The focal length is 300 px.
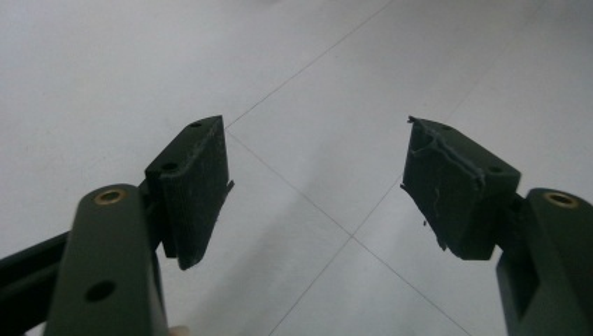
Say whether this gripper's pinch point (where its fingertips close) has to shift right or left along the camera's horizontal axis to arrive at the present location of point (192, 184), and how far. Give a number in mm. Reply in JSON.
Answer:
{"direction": "left", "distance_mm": 33}

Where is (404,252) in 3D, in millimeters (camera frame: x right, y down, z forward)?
(52, 40, 144)

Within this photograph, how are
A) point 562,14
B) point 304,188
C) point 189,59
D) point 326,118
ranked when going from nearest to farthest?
point 304,188 < point 326,118 < point 189,59 < point 562,14

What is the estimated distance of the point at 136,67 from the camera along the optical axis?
19.7 cm

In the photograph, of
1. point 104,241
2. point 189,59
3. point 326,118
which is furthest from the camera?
point 189,59

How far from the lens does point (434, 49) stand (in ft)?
0.708

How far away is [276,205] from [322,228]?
0.085ft

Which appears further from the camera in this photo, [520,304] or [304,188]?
[304,188]

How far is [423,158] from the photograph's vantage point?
0.099m

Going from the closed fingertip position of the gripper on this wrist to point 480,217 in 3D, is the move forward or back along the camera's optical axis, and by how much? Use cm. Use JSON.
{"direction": "back", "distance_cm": 2.9}

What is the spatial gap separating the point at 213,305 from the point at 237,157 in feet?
0.245

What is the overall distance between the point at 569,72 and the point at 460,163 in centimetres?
20.5

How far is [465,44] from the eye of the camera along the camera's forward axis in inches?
8.67

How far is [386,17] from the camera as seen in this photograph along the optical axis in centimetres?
23.2

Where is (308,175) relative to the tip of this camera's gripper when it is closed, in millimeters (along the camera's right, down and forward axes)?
(2, 9, 55)

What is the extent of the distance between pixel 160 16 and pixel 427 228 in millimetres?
232

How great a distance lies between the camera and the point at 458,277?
0.140 m

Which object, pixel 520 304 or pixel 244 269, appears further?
pixel 244 269

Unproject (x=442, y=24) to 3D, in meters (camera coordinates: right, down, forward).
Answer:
(0.112, -0.110, 0.231)

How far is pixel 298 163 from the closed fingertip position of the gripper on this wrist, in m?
0.058

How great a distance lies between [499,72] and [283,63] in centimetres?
14.9

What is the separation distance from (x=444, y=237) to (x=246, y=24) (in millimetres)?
200

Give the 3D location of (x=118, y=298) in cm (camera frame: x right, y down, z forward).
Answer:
(-3.1, 2.3, 5.2)

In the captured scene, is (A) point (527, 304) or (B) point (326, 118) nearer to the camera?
(A) point (527, 304)

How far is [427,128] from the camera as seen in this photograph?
3.83 inches

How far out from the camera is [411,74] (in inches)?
7.95

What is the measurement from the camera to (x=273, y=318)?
12.8cm
